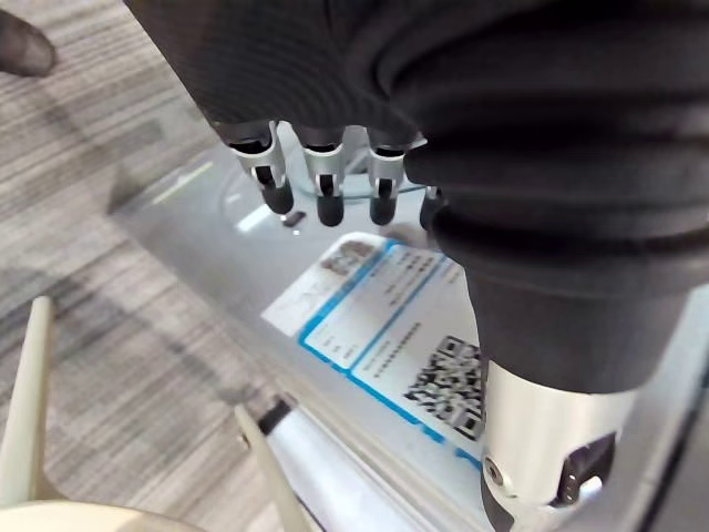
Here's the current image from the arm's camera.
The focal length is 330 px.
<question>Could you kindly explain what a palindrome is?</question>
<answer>A palindrome is a word or phrase that reads the same forwards and backwards, such as "level".</answer>
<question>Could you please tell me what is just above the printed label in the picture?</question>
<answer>The robot hand's fingers</answer>
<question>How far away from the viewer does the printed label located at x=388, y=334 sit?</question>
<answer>It's roughly 160 millimeters from the lens.</answer>
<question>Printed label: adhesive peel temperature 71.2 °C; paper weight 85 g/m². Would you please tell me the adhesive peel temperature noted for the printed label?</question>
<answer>The adhesive peel temperature noted for the printed label is 71.2 °C.</answer>
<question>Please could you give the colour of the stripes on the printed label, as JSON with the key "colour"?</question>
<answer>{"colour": "blue"}</answer>
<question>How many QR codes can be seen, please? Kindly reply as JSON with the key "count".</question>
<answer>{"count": 1}</answer>
